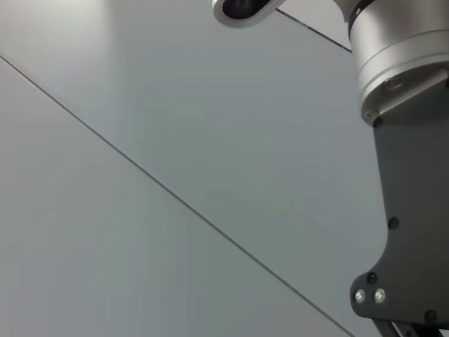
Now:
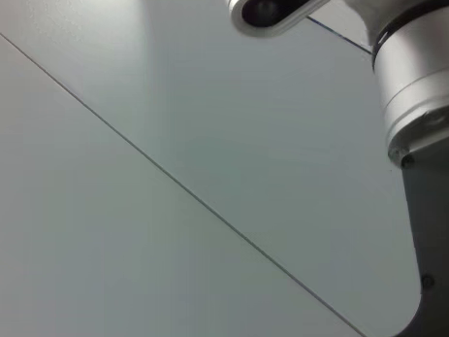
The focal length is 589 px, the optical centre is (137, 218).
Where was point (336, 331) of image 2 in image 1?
[303, 313]
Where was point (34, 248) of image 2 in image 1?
[3, 241]
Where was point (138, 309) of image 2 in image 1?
[109, 298]
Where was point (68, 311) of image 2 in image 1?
[39, 303]
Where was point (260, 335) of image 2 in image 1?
[229, 319]
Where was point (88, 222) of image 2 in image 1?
[57, 214]
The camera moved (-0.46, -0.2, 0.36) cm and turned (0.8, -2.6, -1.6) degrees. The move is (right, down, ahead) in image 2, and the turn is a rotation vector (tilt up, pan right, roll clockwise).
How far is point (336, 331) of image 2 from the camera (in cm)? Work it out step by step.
Same point in image 1: (303, 313)
Lens distortion: small
Without the rotation = (303, 313) rotated by (-0.8, 2.6, 1.6) degrees = (330, 328)
Shift in x = 330 - 336 = -6 px, too small to triangulate
Estimated depth: about 51.1 cm
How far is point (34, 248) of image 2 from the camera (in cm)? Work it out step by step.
Same point in image 1: (3, 241)
Lens distortion: small
Without the rotation = (3, 241) rotated by (-0.8, 2.6, 1.6) degrees = (30, 246)
Shift in x = 30 - 34 = -4 px, too small to triangulate
Estimated depth: about 55.4 cm
